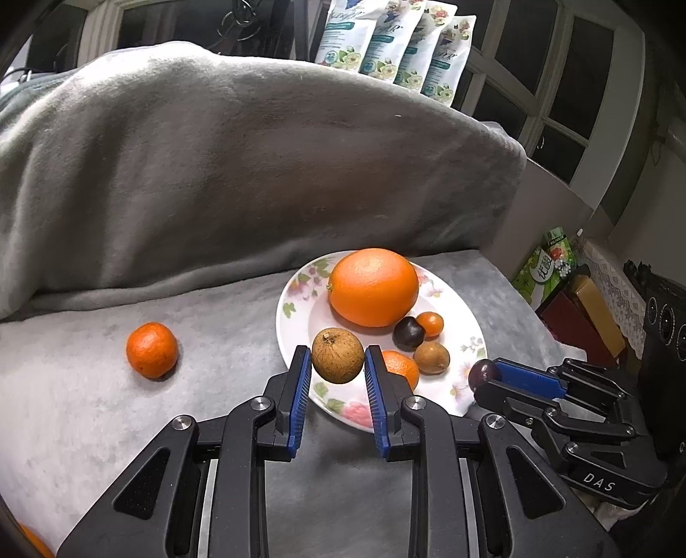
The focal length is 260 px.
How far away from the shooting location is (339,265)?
8.08 inches

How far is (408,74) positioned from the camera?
31.9 centimetres

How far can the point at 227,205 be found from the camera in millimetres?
184

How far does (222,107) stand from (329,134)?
0.280 feet

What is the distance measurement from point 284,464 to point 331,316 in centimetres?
12.5

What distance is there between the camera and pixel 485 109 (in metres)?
1.050

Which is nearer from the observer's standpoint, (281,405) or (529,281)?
(281,405)

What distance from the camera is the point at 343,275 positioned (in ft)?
0.650

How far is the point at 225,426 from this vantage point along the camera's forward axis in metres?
0.066

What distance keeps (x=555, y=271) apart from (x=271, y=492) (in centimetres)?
74.5

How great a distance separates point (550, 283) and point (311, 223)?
0.661 m

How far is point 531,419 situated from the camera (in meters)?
0.096

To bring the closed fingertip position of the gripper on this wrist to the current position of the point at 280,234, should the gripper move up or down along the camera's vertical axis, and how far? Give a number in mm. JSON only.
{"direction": "up", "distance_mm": 82}

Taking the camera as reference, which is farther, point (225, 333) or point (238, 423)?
point (225, 333)

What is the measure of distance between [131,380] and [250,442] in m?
0.152

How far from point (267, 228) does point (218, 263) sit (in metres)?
0.057

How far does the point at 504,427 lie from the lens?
0.196 feet

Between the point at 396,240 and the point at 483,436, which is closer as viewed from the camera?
the point at 483,436

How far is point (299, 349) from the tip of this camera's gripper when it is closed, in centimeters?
2.3

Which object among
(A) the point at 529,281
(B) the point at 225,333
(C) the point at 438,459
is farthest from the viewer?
(A) the point at 529,281

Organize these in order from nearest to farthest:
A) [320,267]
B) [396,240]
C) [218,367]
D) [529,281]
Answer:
[218,367] < [320,267] < [396,240] < [529,281]

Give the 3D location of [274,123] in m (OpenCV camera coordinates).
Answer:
(-0.044, -0.114, 0.156)

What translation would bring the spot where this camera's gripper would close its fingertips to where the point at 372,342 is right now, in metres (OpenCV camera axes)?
(0.030, 0.013, 0.087)

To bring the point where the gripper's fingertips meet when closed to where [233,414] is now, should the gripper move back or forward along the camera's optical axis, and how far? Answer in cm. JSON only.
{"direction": "back", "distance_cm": 5.9}

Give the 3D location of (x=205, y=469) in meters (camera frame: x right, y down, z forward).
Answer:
(-0.042, 0.059, 0.061)

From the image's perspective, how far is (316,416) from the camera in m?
0.165

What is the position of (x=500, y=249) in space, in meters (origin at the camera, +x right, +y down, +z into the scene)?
(0.348, -0.077, 0.486)
